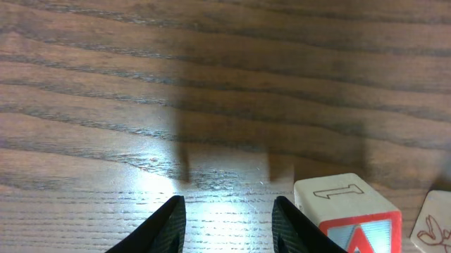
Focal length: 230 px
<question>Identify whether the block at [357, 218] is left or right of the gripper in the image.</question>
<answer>Right.</answer>
